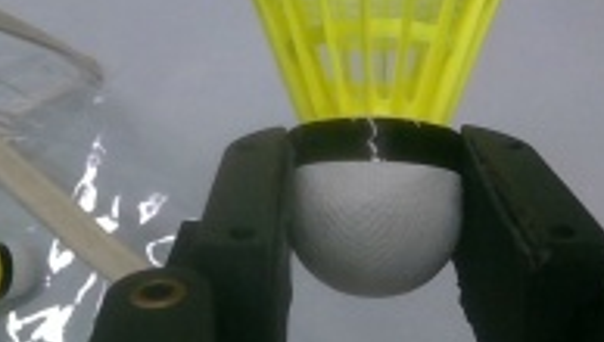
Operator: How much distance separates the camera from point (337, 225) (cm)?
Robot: Maybe 9.5 cm.
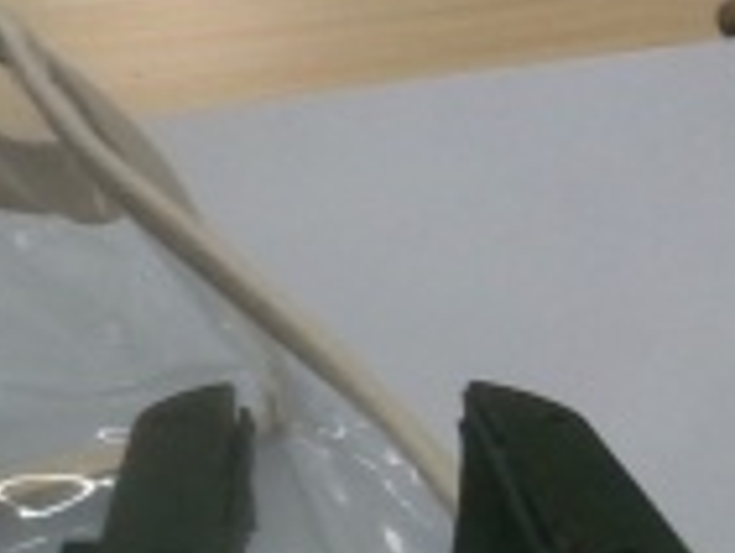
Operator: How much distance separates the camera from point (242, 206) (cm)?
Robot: Maybe 40.8 cm.
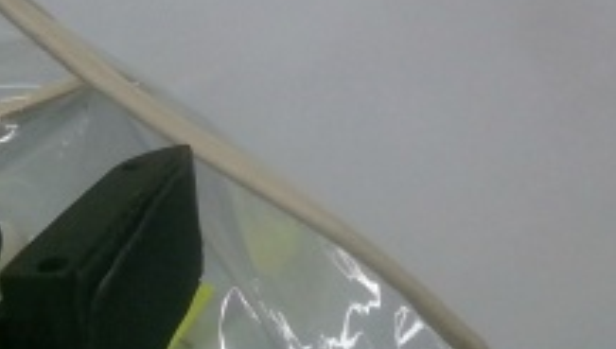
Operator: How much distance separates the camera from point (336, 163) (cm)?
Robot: Maybe 36.8 cm.
